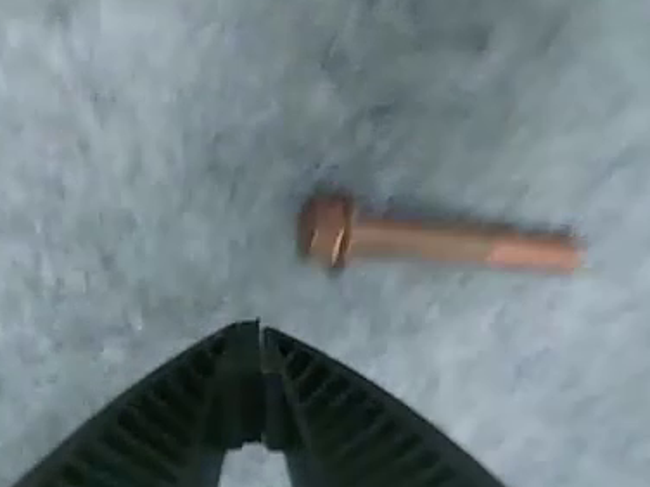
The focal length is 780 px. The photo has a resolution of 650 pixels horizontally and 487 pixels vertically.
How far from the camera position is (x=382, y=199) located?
0.197 m

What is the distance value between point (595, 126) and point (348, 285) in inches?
3.02

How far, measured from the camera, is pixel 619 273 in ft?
0.712

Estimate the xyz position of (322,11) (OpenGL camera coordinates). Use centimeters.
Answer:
(-0.1, 5.5, -18.3)

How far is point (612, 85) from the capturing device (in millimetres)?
203

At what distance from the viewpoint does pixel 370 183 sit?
0.195 m

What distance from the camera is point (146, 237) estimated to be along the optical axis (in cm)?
18.7

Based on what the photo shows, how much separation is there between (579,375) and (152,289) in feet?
0.397

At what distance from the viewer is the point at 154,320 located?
19.3 cm

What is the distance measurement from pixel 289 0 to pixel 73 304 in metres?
0.089

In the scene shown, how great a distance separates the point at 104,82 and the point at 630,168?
137 mm

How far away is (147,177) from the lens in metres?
0.183

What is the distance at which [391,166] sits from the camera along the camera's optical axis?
0.641ft

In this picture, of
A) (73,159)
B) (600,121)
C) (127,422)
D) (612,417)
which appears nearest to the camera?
(127,422)

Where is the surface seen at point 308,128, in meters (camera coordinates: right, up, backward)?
(-0.004, 0.028, -0.188)

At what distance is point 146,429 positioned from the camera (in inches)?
4.00

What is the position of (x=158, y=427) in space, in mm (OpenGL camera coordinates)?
(-22, -24, -103)

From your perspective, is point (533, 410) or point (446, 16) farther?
point (533, 410)

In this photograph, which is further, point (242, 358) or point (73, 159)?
point (73, 159)

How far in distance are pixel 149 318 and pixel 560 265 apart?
0.349ft

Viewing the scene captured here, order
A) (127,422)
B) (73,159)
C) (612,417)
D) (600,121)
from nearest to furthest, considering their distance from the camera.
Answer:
(127,422), (73,159), (600,121), (612,417)

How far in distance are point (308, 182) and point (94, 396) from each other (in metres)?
0.075

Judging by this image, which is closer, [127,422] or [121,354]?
[127,422]
